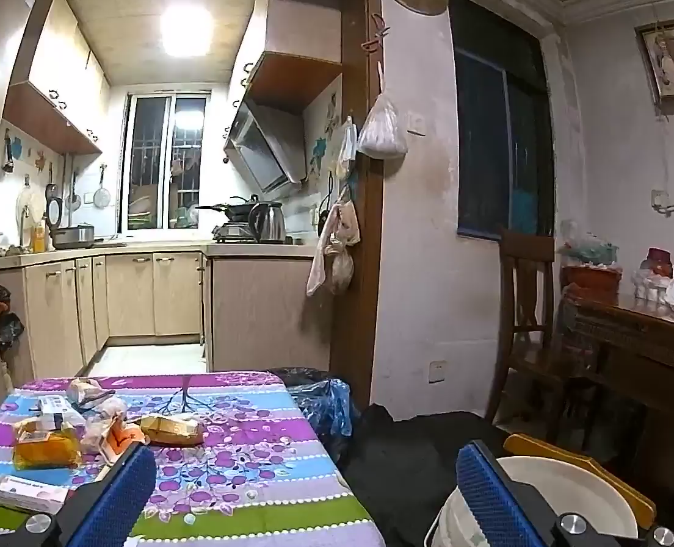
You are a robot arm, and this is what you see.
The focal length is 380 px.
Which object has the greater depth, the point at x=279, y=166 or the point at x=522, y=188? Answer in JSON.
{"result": "point at x=279, y=166"}
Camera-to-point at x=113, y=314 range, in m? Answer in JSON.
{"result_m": 2.60}
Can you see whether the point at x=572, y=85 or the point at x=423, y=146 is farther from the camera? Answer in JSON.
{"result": "point at x=572, y=85"}
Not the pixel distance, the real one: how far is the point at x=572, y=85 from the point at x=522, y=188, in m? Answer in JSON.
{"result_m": 0.91}
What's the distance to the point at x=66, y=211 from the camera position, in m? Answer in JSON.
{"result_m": 2.60}
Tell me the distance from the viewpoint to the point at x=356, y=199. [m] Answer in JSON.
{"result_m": 1.41}
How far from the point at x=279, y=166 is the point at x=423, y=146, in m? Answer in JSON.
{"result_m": 1.04}
